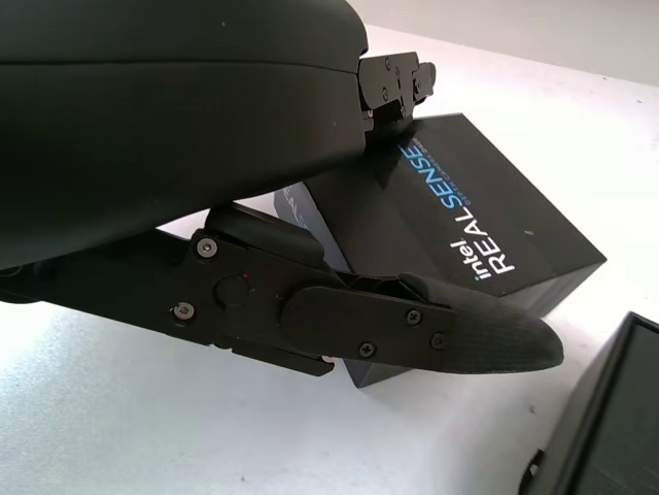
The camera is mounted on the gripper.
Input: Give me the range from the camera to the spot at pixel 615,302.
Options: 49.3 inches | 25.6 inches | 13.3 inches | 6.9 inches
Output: 6.9 inches
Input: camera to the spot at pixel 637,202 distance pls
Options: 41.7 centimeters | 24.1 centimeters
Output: 24.1 centimeters
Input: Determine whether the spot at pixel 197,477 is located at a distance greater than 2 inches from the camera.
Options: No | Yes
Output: Yes
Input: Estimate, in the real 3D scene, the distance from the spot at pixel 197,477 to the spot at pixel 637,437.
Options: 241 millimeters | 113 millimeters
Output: 113 millimeters
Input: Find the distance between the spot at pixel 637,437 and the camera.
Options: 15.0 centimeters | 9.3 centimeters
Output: 9.3 centimeters
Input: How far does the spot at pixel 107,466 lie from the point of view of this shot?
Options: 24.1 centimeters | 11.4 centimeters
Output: 11.4 centimeters
